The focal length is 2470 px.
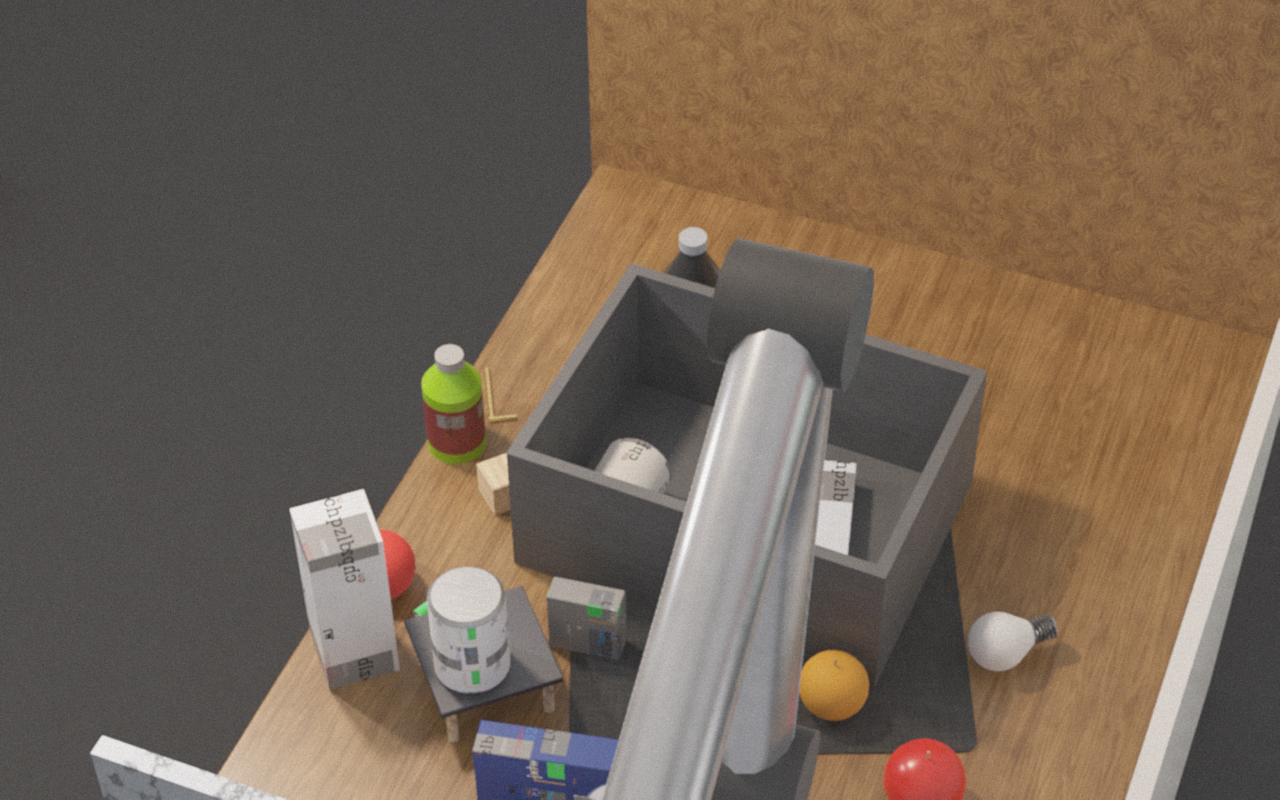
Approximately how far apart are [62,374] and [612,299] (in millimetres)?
1366

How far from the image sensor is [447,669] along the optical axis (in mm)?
2366

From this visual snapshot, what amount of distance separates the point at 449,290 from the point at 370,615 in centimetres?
144.3

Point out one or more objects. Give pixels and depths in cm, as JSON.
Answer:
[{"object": "bulb", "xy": [1007, 638], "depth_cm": 243.8}, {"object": "bottle", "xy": [454, 408], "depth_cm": 261.3}]

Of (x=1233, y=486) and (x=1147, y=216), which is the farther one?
(x=1147, y=216)

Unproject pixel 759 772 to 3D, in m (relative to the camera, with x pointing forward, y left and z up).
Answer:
(2.196, -0.106, -0.331)

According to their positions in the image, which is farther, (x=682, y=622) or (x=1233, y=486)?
(x=1233, y=486)

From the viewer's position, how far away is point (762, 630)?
2089mm

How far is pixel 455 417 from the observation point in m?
2.623

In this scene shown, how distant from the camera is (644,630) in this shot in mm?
2514

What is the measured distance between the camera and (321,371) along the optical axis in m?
3.684

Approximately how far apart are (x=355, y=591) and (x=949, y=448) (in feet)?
1.974

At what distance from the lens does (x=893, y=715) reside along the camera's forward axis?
243.8cm

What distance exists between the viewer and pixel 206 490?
11.556ft

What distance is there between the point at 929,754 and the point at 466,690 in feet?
1.464

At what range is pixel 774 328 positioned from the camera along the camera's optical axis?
74.21 inches

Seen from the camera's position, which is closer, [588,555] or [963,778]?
[963,778]

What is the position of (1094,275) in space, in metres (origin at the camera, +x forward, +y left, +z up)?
(2.833, -0.521, 0.143)
